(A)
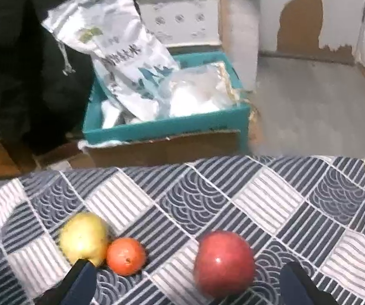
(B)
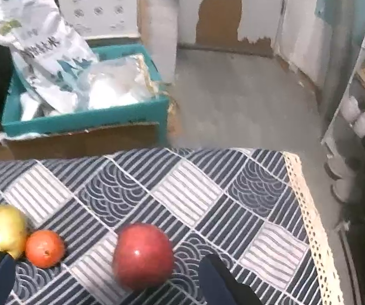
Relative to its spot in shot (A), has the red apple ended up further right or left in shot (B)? Left.
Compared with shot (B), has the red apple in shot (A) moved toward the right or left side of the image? Right.
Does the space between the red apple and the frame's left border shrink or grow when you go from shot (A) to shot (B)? Shrink.
